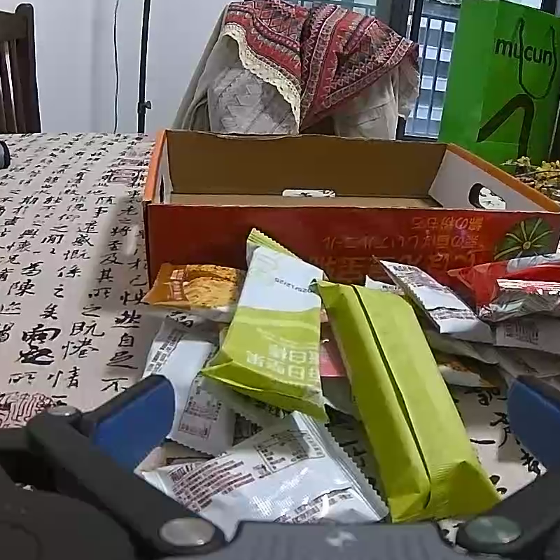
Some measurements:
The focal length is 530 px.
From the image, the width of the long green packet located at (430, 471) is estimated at 4.2 cm.
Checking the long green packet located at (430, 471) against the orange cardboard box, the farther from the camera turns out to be the orange cardboard box.
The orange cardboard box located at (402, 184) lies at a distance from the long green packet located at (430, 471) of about 44.5 cm.
